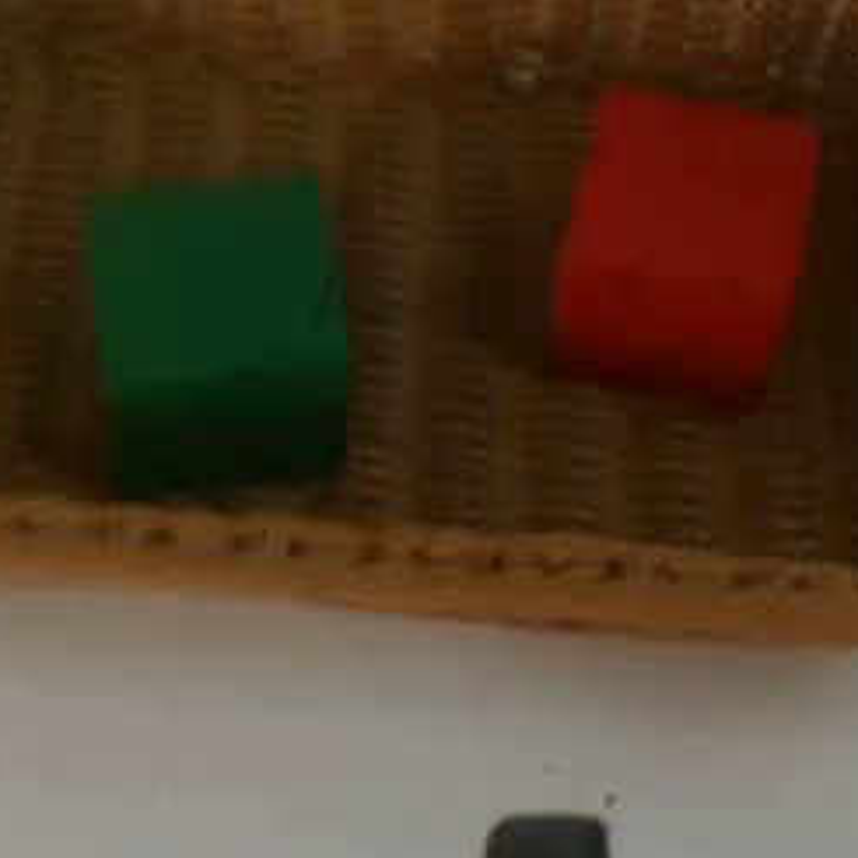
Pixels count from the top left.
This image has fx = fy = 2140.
**Question:** Which word should not go in the gap of 'in real life, the green cube @ <215, 281> is ___ than the basket @ <12, 8>', bigger or smaller?
(A) bigger
(B) smaller
**Answer:** A

**Question:** If this photo were rotated 180 degrees, which side would the red cube @ <691, 218> be on, right or left?
(A) right
(B) left
**Answer:** B

**Question:** If you pull the green cube @ <215, 281> toward the centre of the photo, on which side of it are you, right or left?
(A) left
(B) right
**Answer:** B

**Question:** After a left-right flip of the image, is the red cube @ <691, 218> to the left or right of the green cube @ <215, 281>?
(A) right
(B) left
**Answer:** B

**Question:** If a camera held a short fixed distance away must tile images to capture a whole object, which of the green cube @ <215, 281> or the basket @ <12, 8> would need more tiles?
(A) the green cube
(B) the basket
**Answer:** B

